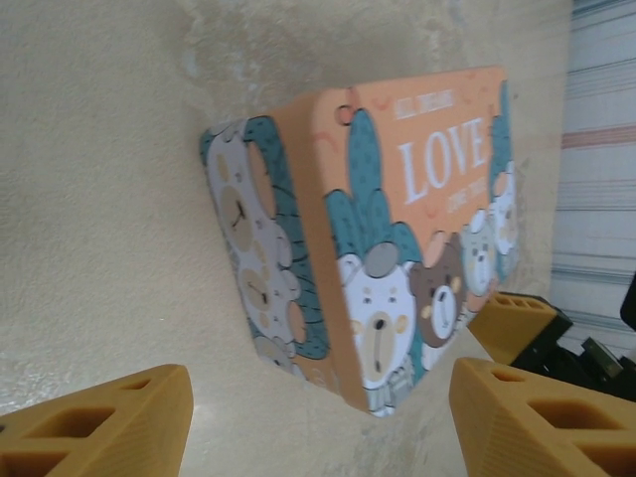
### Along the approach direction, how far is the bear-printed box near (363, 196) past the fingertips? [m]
The bear-printed box near (363, 196) is 0.061 m ahead.

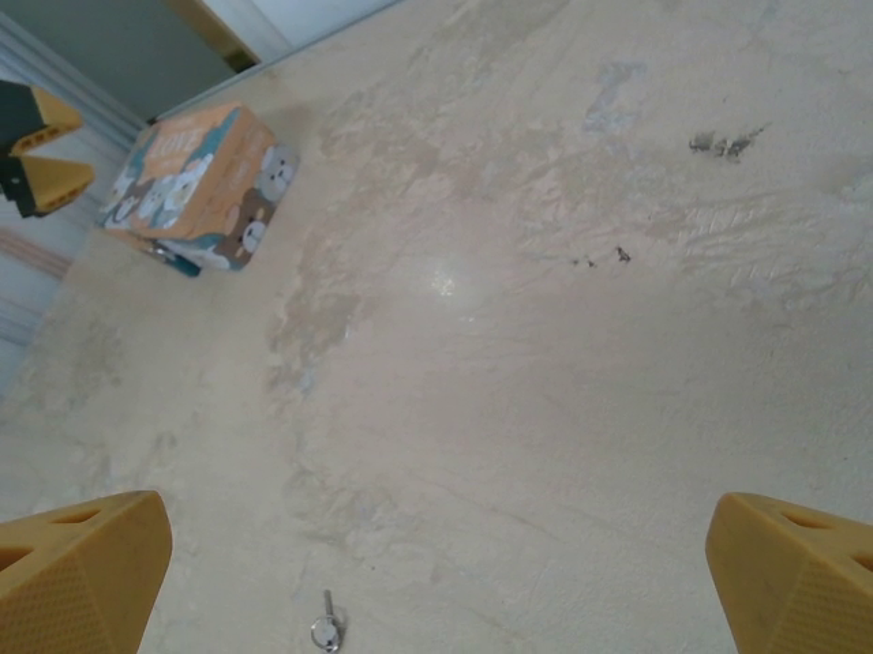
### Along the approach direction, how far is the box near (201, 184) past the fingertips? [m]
The box near (201, 184) is 0.360 m ahead.

